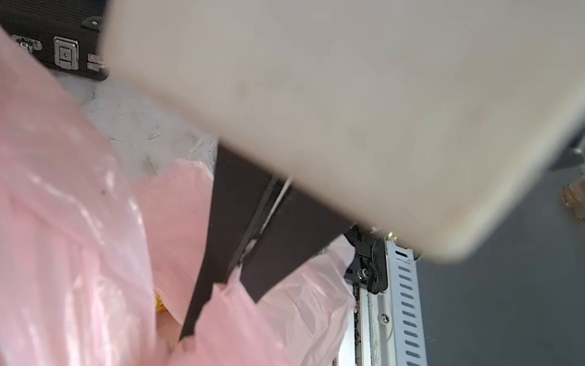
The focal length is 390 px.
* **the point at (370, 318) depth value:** 0.479 metres
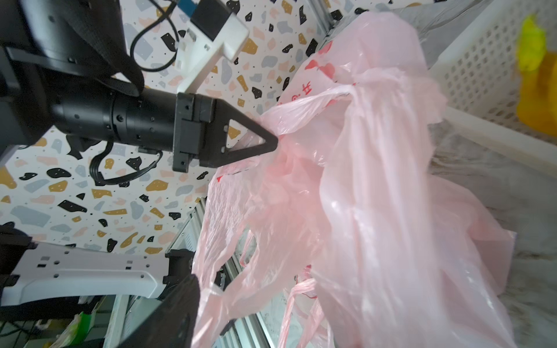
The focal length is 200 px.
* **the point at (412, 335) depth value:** 0.102 metres
